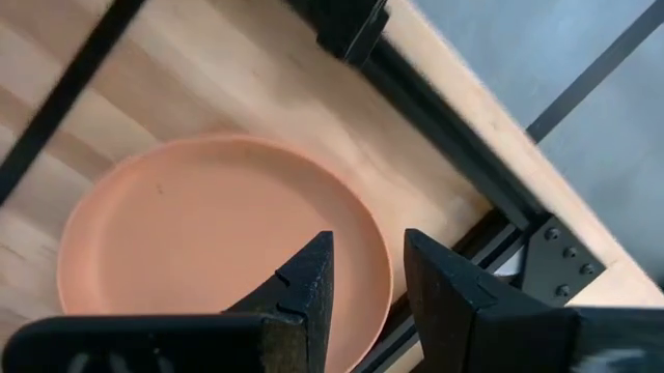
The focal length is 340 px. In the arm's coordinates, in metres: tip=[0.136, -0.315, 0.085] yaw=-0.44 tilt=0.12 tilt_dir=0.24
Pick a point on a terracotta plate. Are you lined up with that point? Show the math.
Terracotta plate: at (188, 226)
Spot straight below the gripper: (342, 176)
Offset right in the image ≈ -0.091 m
Offset up in the image ≈ -0.028 m
Image right, in the arm's axes = (cos(yaw), sin(yaw)) = (cos(-0.44), sin(-0.44)) = (0.905, -0.426)
Image up, in the arm's axes = (-sin(yaw), cos(yaw)) = (0.426, 0.905)
Move = offset right · image right + offset up · image up = -0.091 · (0.905, -0.426) + (-0.028) · (0.426, 0.905) = (-0.094, 0.013) m
Target = tip + move = (0.136, -0.315) + (-0.094, 0.013) = (0.042, -0.302) m
Distance to move = √((-0.094)² + 0.013²) = 0.095 m
Lined up (within 0.02 m)? 0.095 ≥ 0.02, so no
